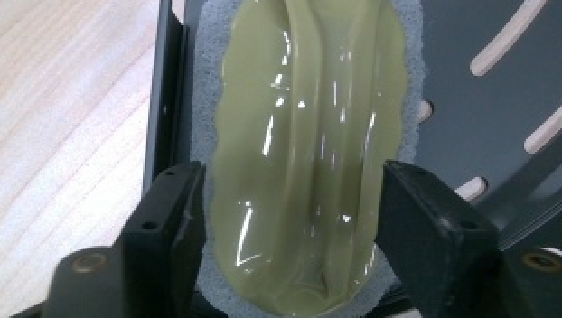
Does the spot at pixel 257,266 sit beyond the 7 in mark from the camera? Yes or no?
no
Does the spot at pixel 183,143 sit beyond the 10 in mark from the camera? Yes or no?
no
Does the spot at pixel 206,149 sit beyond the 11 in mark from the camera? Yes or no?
no
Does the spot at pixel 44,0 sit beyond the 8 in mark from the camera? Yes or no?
no
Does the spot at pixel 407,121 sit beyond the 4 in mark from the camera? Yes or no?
yes
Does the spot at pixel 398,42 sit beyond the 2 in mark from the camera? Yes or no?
yes
